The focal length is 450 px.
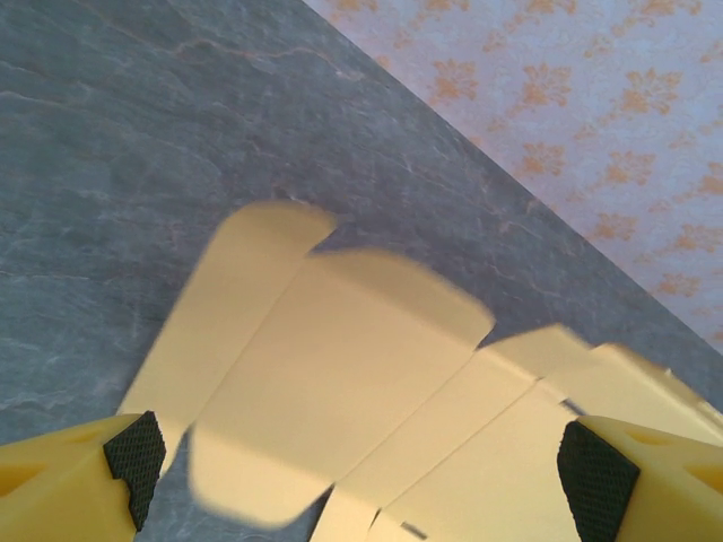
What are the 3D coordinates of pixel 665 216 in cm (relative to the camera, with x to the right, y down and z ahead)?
(37.6, -6.8, 53.4)

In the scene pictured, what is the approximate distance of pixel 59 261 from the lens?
265mm

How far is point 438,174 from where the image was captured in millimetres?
476

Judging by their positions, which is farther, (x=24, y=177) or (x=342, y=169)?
(x=342, y=169)

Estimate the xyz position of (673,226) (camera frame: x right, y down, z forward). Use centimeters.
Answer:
(39.2, -5.6, 54.3)

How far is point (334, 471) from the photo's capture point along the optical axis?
0.963ft

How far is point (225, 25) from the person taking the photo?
391 millimetres

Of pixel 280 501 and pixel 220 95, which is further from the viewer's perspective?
pixel 220 95

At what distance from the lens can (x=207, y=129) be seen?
0.35 metres

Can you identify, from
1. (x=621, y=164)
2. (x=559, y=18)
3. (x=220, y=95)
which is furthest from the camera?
(x=621, y=164)

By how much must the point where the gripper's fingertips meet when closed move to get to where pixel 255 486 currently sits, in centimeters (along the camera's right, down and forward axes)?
(-6.4, 10.0, 18.5)

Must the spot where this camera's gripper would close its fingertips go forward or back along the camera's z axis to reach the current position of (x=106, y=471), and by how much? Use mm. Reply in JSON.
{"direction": "back", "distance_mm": 18}

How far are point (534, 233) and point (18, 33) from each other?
0.52 m

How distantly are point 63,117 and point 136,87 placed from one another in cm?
5.8

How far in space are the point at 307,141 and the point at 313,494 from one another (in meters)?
0.28

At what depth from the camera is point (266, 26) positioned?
41.6 centimetres

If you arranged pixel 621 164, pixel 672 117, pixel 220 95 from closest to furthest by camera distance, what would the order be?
pixel 220 95 → pixel 672 117 → pixel 621 164

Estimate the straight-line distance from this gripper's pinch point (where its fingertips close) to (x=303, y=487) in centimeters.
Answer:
23.0

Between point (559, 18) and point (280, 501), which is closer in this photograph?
point (280, 501)

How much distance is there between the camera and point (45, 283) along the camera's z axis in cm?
25.7

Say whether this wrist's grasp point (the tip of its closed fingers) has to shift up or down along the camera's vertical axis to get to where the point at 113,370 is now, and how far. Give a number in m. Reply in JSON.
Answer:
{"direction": "down", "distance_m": 0.024}

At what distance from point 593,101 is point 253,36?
344 mm

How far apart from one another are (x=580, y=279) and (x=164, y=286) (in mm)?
486

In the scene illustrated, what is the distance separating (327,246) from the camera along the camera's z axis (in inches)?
14.51

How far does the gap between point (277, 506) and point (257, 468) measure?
0.03 m

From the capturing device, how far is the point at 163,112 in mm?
332

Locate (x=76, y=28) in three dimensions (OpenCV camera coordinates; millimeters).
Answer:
(-202, -175, 317)
